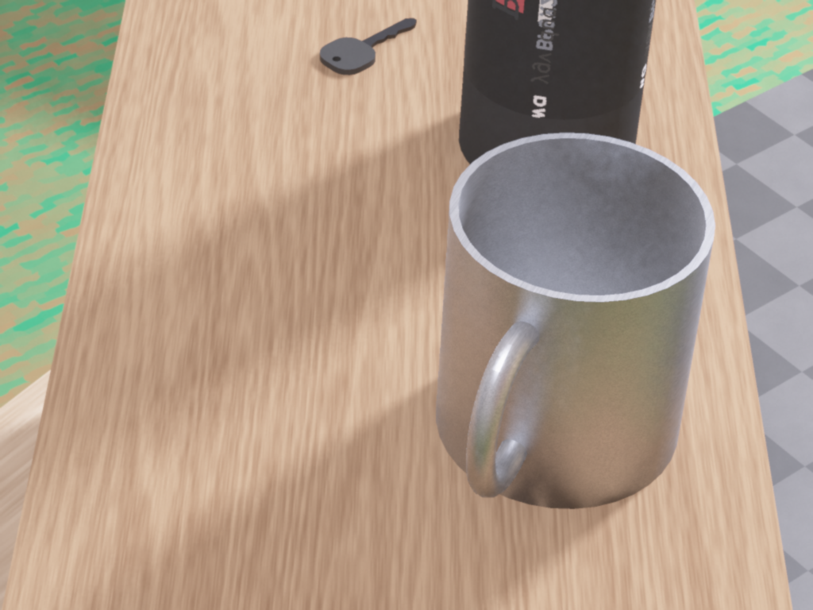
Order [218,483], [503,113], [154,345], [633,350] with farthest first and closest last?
1. [503,113]
2. [154,345]
3. [218,483]
4. [633,350]

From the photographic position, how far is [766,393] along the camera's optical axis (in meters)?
1.184

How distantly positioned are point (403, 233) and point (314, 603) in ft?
0.649

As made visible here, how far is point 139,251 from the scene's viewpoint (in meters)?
0.833

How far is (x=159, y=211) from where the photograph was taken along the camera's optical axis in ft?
2.794

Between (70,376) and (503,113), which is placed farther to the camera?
(503,113)

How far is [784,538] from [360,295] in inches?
14.96

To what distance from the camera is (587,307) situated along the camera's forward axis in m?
0.674

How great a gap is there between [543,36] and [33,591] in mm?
293

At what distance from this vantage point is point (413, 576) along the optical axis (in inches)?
28.01

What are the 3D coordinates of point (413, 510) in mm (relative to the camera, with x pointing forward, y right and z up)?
(734, 2, -72)

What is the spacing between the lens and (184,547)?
0.717m

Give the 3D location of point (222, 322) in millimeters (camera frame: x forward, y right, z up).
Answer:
(803, -71, -7)

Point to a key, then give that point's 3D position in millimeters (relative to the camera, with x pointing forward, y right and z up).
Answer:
(360, 51), at (936, -21, 114)

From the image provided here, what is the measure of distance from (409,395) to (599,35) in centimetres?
16.3

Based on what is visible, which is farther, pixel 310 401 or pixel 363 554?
pixel 310 401

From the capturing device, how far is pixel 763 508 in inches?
29.18

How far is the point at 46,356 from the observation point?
7.913 ft
